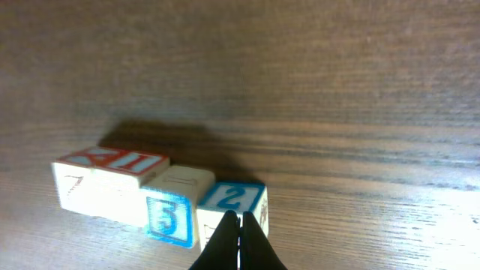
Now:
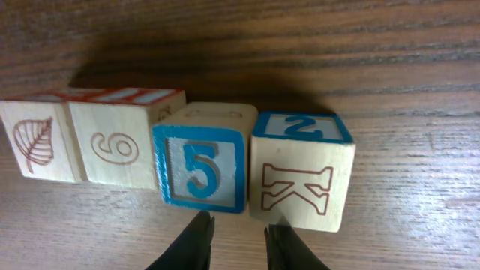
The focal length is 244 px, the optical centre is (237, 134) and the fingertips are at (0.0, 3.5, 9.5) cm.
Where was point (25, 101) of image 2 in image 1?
[69, 163]
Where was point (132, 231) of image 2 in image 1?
[131, 249]
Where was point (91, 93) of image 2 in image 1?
[109, 156]
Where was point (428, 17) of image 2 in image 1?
[317, 130]
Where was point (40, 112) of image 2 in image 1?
[77, 171]
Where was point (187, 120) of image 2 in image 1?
[162, 185]
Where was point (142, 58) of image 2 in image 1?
[143, 134]
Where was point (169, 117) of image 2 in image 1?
[153, 180]
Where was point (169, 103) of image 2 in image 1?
[155, 170]
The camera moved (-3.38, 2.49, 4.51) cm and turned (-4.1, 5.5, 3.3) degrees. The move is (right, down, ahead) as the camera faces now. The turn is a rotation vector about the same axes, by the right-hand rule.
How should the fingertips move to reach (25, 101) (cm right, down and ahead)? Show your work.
Same point in image 1: (69, 163)
Lens distortion: small
Without the rotation = (69, 163) rotated by (4.1, -5.5, -3.3) degrees = (35, 158)
Parallax in y = 158 - 101 = 57 px
Pixels from centre = 158 - 134 = 24 px
Depth = (focal length · move down - pixels from centre · move ahead) / parallax = (244 · 2.49 - 24 · 4.51) / 57 = (607.56 - 108.24) / 57 = 499.32 / 57 = 8.8 cm
Right of the camera = (x - centre x) · depth / focal length = (25 - 237) · 8.8 / 244 = -7.6 cm
Down from the camera = (y - centre y) · depth / focal length = (101 - 134) · 8.8 / 244 = -1.2 cm
From the fingertips = (right, down, depth) - fingertips = (-7.6, -1.2, 8.8) - (0.0, 3.5, 9.5) = (-7.6, -4.7, -0.7) cm
Between the fingers? no
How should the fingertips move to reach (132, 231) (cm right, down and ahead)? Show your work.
Same point in image 1: (131, 249)
Lens distortion: small
Without the rotation = (131, 249) rotated by (4.1, -5.5, -3.3) degrees = (112, 240)
Parallax in x = 112 - 132 = -20 px
Pixels from centre = 112 - 237 = -125 px
Depth = (focal length · move right - pixels from centre · move ahead) / parallax = (244 · (-3.38) - (-125) · 4.51) / (-20) = (-824.72 - (-563.75)) / (-20) = -260.97 / (-20) = 13.0 cm
Right of the camera = (x - centre x) · depth / focal length = (132 - 237) · 13.0 / 244 = -5.6 cm
Down from the camera = (y - centre y) · depth / focal length = (231 - 134) · 13.0 / 244 = 5.2 cm
From the fingertips = (right, down, depth) - fingertips = (-5.6, 5.2, 13.0) - (0.0, 3.5, 9.5) = (-5.6, 1.7, 3.5) cm
Between the fingers? no
